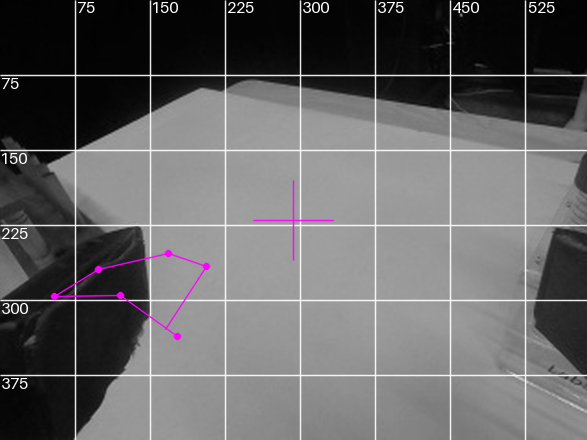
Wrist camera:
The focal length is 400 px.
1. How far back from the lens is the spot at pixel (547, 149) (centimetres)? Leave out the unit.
39.4
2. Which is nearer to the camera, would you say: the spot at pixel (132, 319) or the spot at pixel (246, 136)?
spot at pixel (132, 319)
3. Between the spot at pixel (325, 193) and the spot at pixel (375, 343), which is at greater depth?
spot at pixel (325, 193)
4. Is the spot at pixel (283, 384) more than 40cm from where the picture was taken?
nope
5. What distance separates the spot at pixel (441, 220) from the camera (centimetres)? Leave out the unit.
31.2
